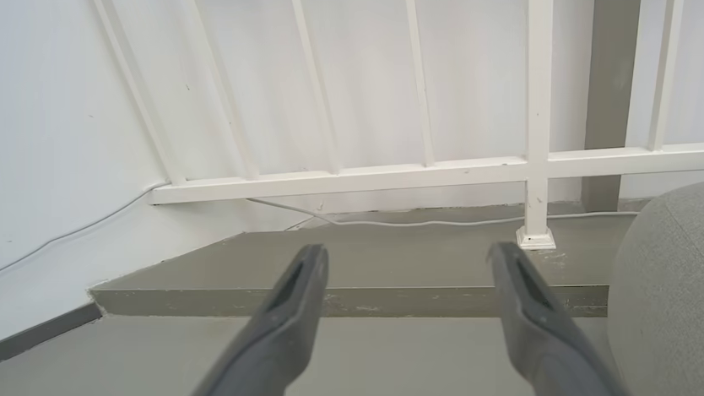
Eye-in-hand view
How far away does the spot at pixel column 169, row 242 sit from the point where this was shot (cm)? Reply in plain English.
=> It's 106.3 centimetres away.
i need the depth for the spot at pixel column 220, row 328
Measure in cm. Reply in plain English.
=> About 89.2 centimetres from the camera.
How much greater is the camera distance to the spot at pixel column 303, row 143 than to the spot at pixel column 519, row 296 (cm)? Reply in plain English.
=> Close to 104.8 centimetres.
